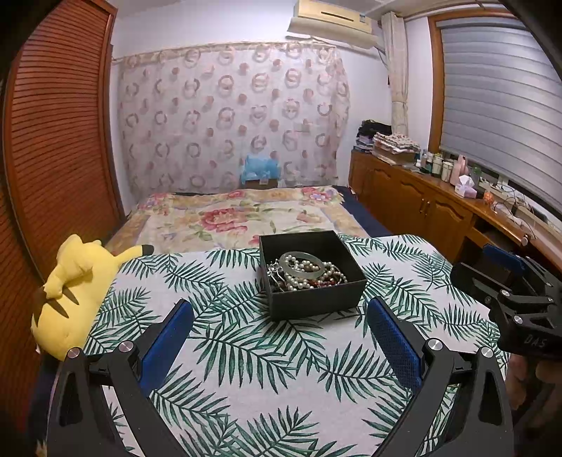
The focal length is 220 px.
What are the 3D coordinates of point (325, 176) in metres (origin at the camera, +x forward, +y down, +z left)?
(2.176, -0.655, -0.472)

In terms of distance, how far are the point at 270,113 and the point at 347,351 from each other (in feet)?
6.75

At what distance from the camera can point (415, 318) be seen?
0.873 ft

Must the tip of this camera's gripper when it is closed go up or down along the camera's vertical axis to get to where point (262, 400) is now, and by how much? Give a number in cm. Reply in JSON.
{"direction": "down", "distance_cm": 13.3}

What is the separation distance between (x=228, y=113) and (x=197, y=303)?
1934mm

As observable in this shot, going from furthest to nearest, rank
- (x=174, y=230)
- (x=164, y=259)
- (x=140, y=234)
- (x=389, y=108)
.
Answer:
(x=389, y=108) → (x=174, y=230) → (x=140, y=234) → (x=164, y=259)

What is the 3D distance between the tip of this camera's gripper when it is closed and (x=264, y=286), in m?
0.19

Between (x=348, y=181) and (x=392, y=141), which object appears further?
(x=348, y=181)

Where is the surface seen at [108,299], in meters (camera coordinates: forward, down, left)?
(0.267, 0.101, 0.290)

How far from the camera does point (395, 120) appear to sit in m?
1.67

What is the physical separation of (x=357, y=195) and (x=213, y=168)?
149.1 centimetres

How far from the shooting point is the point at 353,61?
1.58 meters

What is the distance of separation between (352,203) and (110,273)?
1358 mm

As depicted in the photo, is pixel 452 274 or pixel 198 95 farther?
pixel 198 95

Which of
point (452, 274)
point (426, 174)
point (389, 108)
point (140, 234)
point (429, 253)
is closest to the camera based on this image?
point (452, 274)

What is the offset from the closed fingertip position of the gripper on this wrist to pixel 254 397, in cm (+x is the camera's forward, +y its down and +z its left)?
(5.2, 13.1, 2.8)

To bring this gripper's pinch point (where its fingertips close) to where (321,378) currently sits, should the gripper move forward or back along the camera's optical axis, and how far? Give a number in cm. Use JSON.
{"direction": "forward", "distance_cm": 7.3}

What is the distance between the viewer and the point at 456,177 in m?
1.11

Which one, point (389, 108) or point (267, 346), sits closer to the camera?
point (267, 346)

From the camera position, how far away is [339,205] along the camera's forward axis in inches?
53.07

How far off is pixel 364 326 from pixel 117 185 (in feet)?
8.03

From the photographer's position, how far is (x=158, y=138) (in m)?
1.65

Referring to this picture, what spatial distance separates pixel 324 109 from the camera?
1.81 meters

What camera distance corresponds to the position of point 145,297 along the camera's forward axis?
0.29m

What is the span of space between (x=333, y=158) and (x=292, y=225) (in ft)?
4.42

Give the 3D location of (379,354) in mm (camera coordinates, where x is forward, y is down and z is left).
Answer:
(224, 144, -125)

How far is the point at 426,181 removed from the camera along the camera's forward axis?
47.82 inches
